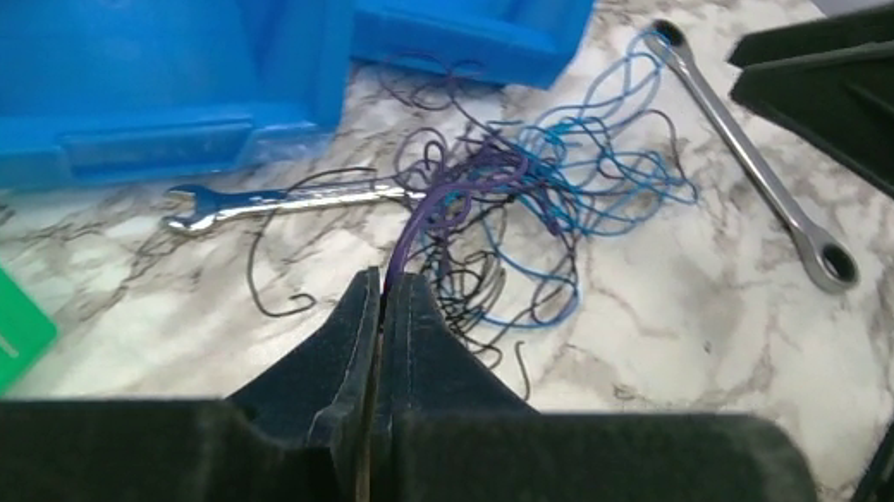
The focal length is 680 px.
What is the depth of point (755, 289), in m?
0.415
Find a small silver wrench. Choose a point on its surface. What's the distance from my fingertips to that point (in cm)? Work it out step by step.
Where the fingertips would meet: at (393, 292), depth ~ 14.9 cm
Small silver wrench: at (827, 263), depth ~ 44.1 cm
Forward = object depth - fingertip depth = 44.1 - 14.9 = 29.2 cm
Right of the fingertips ~ 27.4 cm
Down from the fingertips ~ 1.8 cm
Total distance = sqrt(forward**2 + right**2 + down**2) = sqrt(29.2**2 + 27.4**2 + 1.8**2) = 40.1 cm
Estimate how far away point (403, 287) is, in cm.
12.9
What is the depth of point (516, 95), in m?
0.425
